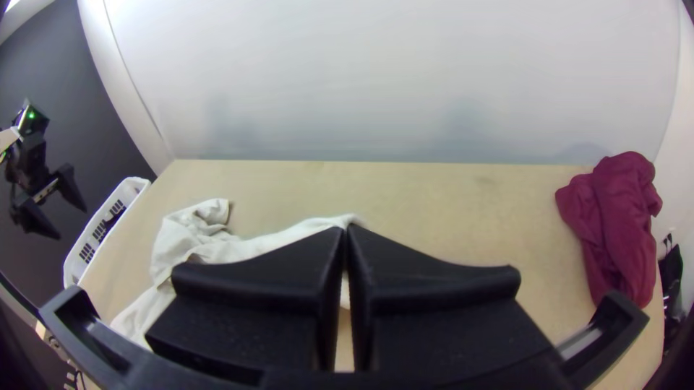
<question>What distance is the spot at x=265, y=351 from the camera at, in millimetres?</question>
<answer>29 millimetres</answer>
<question>Depth to the spot at x=293, y=73, please. Give it in millimetres.</question>
<answer>513 millimetres</answer>
<question>dist the spot at x=265, y=351 to the spot at x=251, y=69, in millimetres?</question>
<answer>613 millimetres</answer>
<question>Work out how far the spot at x=251, y=69 is from the camera's viewpoint. Give it in millimetres.</question>
<answer>538 millimetres</answer>
<question>Work out how far the spot at x=189, y=40 is from the camera's viewpoint. Give it in millimetres.</question>
<answer>530 millimetres</answer>
<question>Does the spot at x=474, y=85 appear deeper in the image than the spot at x=235, y=72? Return a boolean.</question>
<answer>false</answer>
